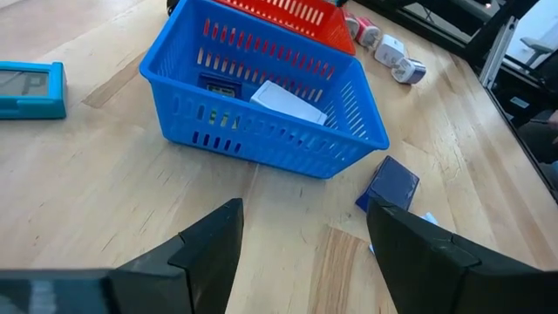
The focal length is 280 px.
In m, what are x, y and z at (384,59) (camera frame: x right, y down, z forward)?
(0.152, -0.149, 0.417)

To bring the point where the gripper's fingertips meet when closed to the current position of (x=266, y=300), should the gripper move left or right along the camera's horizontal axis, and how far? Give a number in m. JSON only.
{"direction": "left", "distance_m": 0.018}

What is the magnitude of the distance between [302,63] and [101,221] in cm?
19.1

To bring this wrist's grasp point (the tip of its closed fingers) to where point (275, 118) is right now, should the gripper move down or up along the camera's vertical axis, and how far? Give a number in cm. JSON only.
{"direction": "up", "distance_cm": 4.2}

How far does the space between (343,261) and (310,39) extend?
175 mm

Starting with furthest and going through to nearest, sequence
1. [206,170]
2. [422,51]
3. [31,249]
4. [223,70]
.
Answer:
1. [422,51]
2. [223,70]
3. [206,170]
4. [31,249]

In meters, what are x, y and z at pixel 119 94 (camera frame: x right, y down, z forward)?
(-0.114, -0.046, 0.198)

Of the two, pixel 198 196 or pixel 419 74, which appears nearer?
pixel 198 196

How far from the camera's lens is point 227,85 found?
227 mm

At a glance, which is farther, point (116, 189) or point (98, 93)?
point (98, 93)

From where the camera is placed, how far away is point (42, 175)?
0.477 ft

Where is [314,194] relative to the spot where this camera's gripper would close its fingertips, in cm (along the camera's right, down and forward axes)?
(1.4, 0.7, 9.9)

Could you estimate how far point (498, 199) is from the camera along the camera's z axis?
11.89 inches

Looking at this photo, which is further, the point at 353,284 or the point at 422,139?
the point at 422,139

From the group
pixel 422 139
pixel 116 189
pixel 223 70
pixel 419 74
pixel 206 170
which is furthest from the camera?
pixel 419 74

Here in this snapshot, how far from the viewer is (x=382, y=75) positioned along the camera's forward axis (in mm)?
393

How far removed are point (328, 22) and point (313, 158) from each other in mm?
213

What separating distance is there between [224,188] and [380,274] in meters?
0.117

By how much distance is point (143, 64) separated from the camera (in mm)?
140

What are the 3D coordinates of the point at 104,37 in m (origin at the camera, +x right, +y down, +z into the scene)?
(-0.145, -0.100, 0.228)

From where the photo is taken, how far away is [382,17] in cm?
58.6

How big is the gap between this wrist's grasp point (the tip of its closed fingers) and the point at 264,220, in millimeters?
75

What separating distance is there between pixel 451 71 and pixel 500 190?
0.309 metres

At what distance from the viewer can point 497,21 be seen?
570 mm

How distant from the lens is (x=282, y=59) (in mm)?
244

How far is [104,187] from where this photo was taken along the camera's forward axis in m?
0.154

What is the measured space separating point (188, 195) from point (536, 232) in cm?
34.5
